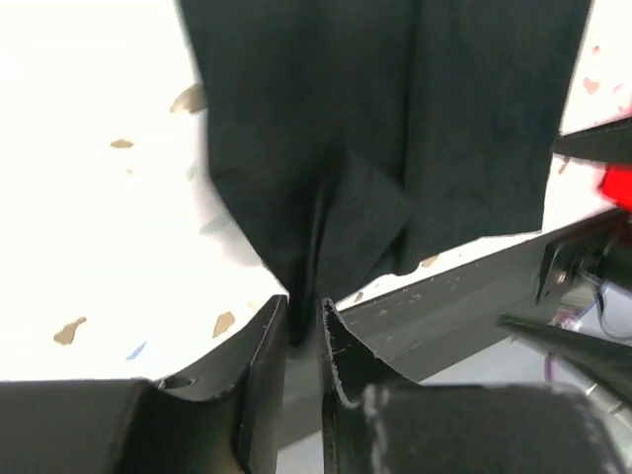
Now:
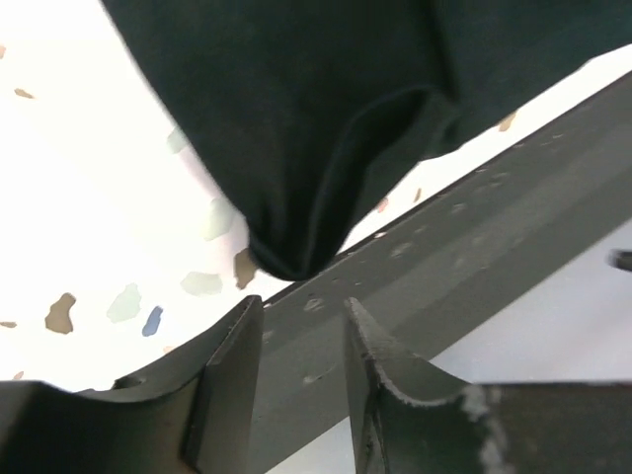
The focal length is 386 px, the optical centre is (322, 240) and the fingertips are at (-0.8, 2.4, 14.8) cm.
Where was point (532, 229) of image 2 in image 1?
[427, 338]
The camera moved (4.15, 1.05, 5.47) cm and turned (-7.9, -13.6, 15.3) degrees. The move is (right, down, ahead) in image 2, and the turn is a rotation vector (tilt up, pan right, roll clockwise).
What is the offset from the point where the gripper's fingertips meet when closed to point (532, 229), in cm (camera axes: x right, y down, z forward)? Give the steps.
Match in image 1: (427, 338)
Lens distortion: small, but the point shifts too little to triangulate reliably
Estimated depth ~ 23.5 cm
Right of the camera = (x - centre x) * depth / focal length = (532 - 322) * 23.5 / 386 = 12.8 cm
Down from the camera = (y - centre y) * depth / focal length = (229 - 240) * 23.5 / 386 = -0.7 cm
From the fingertips = (right, down, depth) - fingertips = (12.8, -0.7, 23.5) - (-0.8, 2.4, 14.8) = (13.6, -3.1, 8.7) cm
Between the fingers? no
